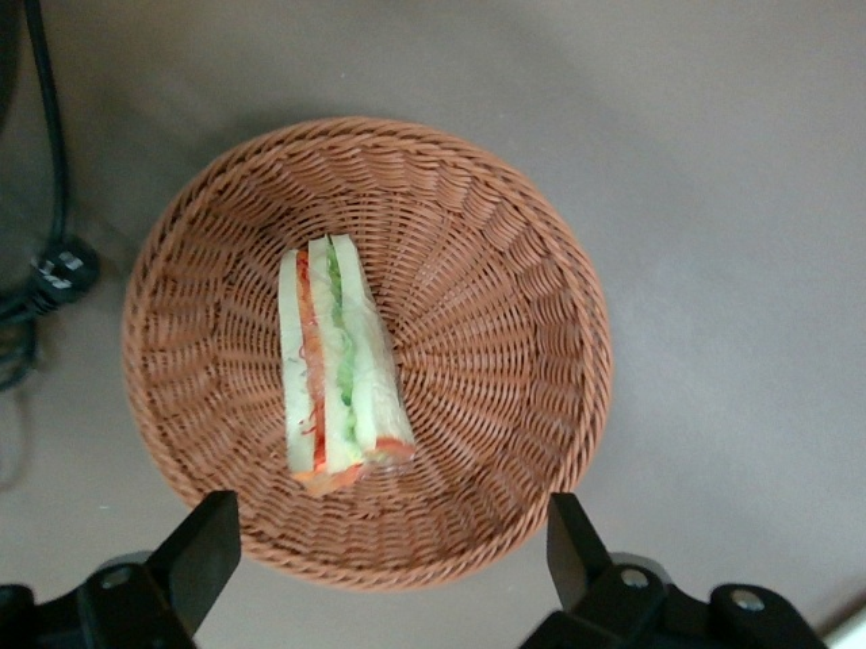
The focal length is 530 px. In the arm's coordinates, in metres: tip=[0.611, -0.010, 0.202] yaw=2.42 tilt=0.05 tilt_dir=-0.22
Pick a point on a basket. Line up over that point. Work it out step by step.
Basket: at (514, 325)
Going straight down, the gripper lands at: (429, 357)
Error right in the image ≈ 0.056 m
Error up in the image ≈ 0.021 m
Image right, in the arm's axes = (cos(yaw), sin(yaw)) = (cos(2.42), sin(2.42)) = (-0.751, 0.661)
Image up, in the arm's axes = (-sin(yaw), cos(yaw)) = (-0.661, -0.751)
Move = error right × image right + error up × image up = 0.056 × (-0.751, 0.661) + 0.021 × (-0.661, -0.751) = (-0.056, 0.021) m
Goal = tip + move = (0.611, -0.010) + (-0.056, 0.021) = (0.555, 0.011) m
Distance to move = √((-0.056)² + 0.021²) = 0.060 m
Already lined up (within 0.02 m)? 0.060 ≥ 0.02, so no
